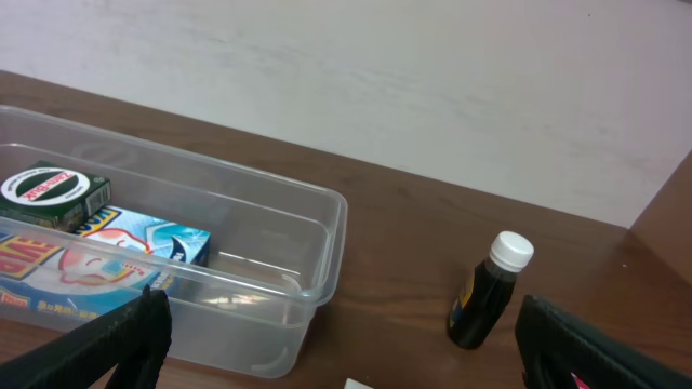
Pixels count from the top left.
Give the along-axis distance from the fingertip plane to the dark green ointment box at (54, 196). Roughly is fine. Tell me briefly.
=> 173 mm ahead.
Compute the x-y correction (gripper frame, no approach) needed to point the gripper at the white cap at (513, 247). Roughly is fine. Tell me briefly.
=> Shift 134 mm right and 84 mm down.
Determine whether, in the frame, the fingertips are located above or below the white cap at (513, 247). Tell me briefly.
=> The fingertips appear below the white cap at (513, 247) in the frame.
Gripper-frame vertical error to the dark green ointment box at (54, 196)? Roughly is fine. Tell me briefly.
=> It's 44 mm down in the gripper's frame.
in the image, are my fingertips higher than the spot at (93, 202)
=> No.
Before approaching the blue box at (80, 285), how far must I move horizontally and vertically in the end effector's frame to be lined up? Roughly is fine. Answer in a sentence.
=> It's 160 mm left and 68 mm down in the gripper's frame.
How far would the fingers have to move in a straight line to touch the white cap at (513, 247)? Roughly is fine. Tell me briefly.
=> 227 mm, roughly.
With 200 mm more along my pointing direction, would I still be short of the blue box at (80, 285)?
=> No.
